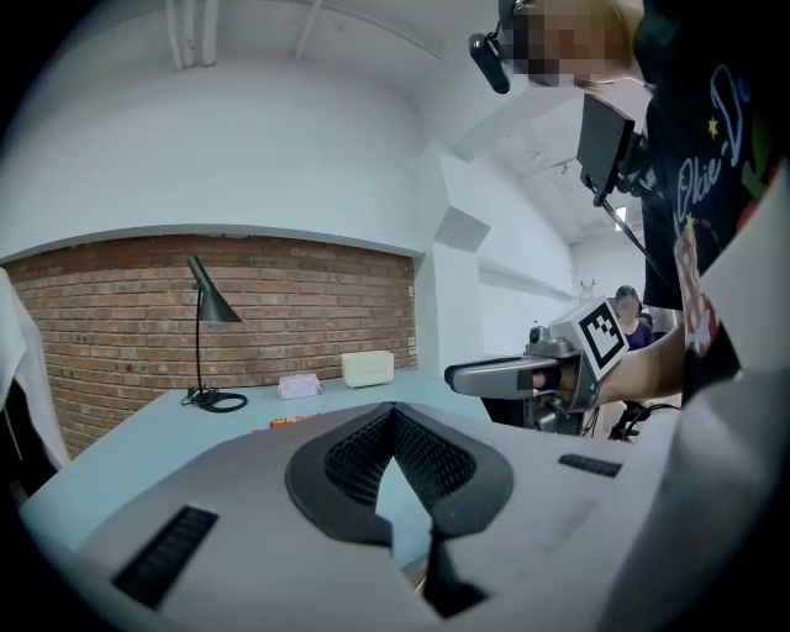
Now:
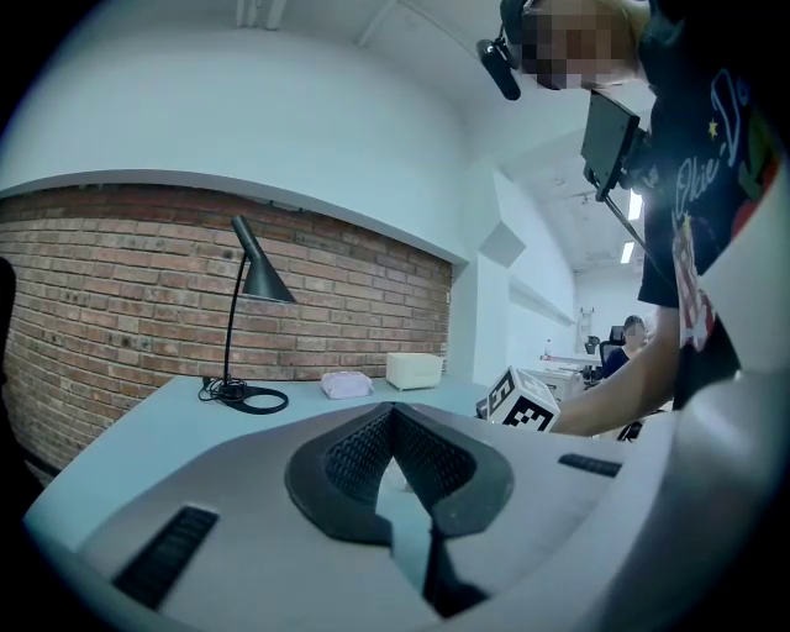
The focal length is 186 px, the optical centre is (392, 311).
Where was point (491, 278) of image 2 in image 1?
[454, 265]
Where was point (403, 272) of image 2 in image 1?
[356, 274]
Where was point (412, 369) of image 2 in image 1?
[361, 368]
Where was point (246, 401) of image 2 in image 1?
[215, 404]
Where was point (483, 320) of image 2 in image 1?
[446, 310]
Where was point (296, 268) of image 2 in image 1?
[251, 288]
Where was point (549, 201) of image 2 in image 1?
[528, 176]
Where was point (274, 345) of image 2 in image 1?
[241, 356]
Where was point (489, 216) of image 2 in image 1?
[439, 203]
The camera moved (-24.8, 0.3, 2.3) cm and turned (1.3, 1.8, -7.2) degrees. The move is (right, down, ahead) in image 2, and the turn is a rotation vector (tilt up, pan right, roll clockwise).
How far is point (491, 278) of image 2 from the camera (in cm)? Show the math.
Same point in image 1: (454, 265)
Lens distortion: too large to triangulate
Depth ≈ 104.1 cm
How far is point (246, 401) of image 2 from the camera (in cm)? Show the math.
Same point in image 1: (215, 404)
Lens distortion: too large to triangulate
Depth ≈ 39.2 cm
